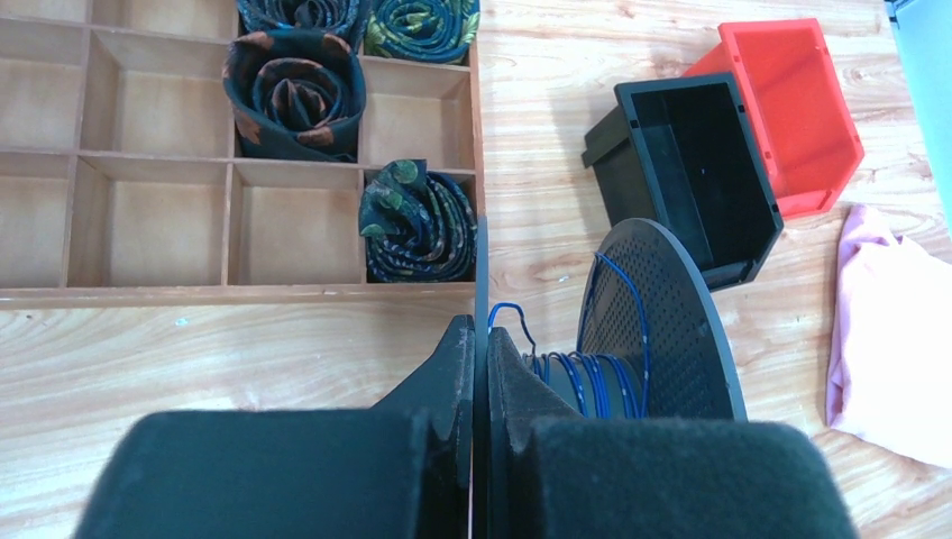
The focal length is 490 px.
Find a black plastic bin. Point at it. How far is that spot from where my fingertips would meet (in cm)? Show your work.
Where the fingertips would meet: pixel (482, 335), depth ≈ 14.9 cm
Black plastic bin: pixel (673, 154), depth ≈ 47.4 cm
Ahead = object depth - fingertip depth = 47.4 - 14.9 = 32.5 cm
Right of the fingertips ≈ 18.5 cm
Down from the fingertips ≈ -13.6 cm
Straight-line distance = sqrt(ahead^2 + right^2 + down^2) = sqrt(32.5^2 + 18.5^2 + (-13.6)^2) = 39.8 cm
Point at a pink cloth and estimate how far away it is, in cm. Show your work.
Location: (890, 358)
Opposite edges: (889, 230), (889, 449)
Apparent span = 449 - 230 = 219 px
Physical span ≈ 22.7 cm
Distance from the camera = focal length * physical span / apparent span = 490 * 22.7 / 219 = 50.8 cm
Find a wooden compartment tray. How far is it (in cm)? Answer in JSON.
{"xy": [149, 219], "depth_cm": 33.3}
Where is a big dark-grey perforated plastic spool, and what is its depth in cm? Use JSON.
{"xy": [692, 375], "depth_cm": 13.6}
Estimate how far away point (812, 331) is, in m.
0.491
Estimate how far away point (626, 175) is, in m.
0.398
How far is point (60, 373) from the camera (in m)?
0.307
